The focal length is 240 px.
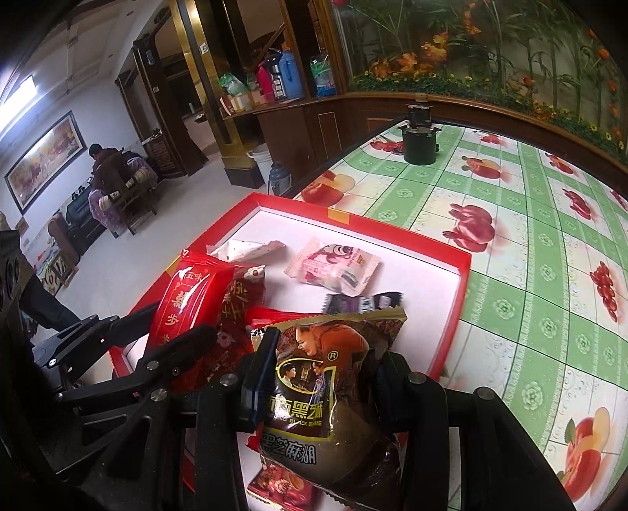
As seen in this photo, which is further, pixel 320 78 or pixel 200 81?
pixel 200 81

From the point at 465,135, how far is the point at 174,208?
2848 millimetres

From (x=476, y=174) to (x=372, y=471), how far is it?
0.406m

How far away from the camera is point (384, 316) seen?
0.322 feet

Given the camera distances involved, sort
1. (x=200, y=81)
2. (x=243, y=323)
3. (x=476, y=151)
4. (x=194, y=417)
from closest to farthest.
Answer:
(x=194, y=417)
(x=243, y=323)
(x=476, y=151)
(x=200, y=81)

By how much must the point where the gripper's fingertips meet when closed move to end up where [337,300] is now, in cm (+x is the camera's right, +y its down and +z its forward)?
(1.2, -1.3, 5.5)

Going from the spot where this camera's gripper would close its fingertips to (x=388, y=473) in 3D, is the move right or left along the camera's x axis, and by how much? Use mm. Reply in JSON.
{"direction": "right", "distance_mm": 24}

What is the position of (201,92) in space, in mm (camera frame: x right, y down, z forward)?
(-1065, -1598, 1539)

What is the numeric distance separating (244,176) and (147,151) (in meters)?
2.883

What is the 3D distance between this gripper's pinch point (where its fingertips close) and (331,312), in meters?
0.048

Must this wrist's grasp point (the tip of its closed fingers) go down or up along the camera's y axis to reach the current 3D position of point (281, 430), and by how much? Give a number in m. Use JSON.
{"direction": "down", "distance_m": 0.021}

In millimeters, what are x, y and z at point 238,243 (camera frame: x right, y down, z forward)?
(-75, -25, 211)

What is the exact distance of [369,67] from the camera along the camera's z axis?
98.9cm

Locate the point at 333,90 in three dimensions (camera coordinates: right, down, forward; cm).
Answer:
(7.6, -107.5, 114.7)

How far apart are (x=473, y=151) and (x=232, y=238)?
0.466 meters

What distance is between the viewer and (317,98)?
3.941ft

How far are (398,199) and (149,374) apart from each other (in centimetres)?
31.2

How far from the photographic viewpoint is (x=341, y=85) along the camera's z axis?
1.106 metres

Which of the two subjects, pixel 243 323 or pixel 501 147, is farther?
pixel 501 147

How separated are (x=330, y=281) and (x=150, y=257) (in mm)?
2242

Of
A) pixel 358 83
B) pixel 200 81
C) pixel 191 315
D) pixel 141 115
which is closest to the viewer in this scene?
pixel 191 315

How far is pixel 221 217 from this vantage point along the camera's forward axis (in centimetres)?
26.7

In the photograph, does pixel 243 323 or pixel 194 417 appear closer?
pixel 194 417

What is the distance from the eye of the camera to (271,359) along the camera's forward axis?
9.2cm

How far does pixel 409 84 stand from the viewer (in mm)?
924

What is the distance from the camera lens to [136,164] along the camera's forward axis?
87.02 inches

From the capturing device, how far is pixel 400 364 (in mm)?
85
